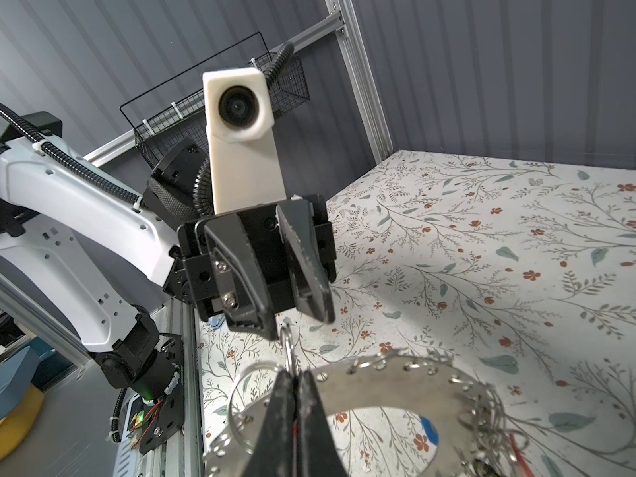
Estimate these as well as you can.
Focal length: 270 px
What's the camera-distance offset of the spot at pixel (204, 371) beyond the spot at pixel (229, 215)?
12 inches
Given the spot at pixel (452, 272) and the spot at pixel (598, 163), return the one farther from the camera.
the spot at pixel (598, 163)
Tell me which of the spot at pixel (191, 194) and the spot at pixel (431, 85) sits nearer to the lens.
the spot at pixel (191, 194)
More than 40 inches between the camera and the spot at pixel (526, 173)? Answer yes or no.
no
